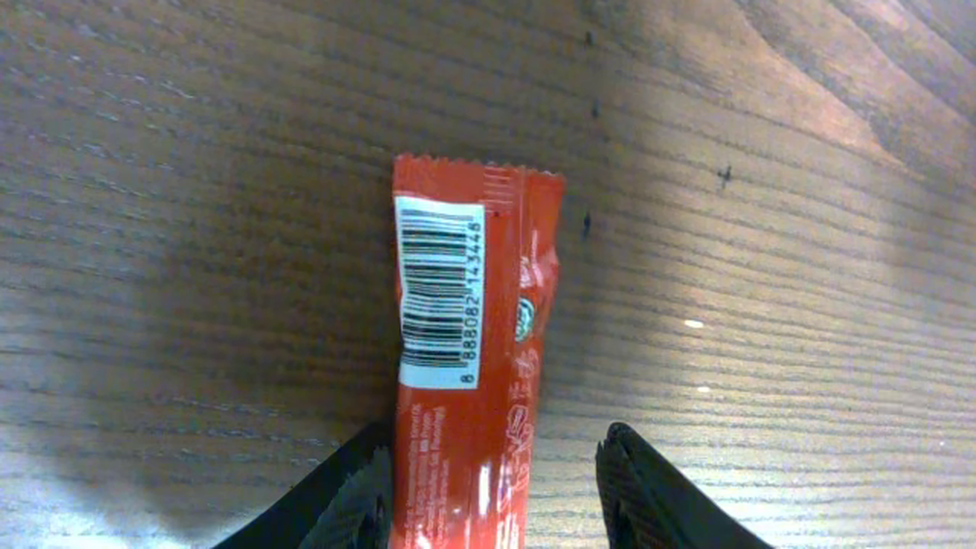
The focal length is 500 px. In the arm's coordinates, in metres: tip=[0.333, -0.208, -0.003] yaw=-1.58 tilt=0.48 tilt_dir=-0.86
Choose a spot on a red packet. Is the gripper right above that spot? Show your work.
Red packet: pixel (464, 351)
Spot straight below the gripper: (486, 449)
Error right in the picture ≈ -0.006 m
Error up in the picture ≈ 0.021 m
Picture right, in the arm's axes = (cos(yaw), sin(yaw)) = (cos(-1.58), sin(-1.58)) = (-0.009, -1.000)
Picture up, in the arm's axes = (-sin(yaw), cos(yaw)) = (1.000, -0.009)
Move = error right · picture right + error up · picture up = -0.006 · (-0.009, -1.000) + 0.021 · (1.000, -0.009) = (0.021, 0.006) m
Target = tip + move = (0.333, -0.208) + (0.021, 0.006) = (0.354, -0.202) m
Distance to move = √(0.021² + 0.006²) = 0.022 m
Lined up (within 0.02 m)? 0.022 ≥ 0.02, so no
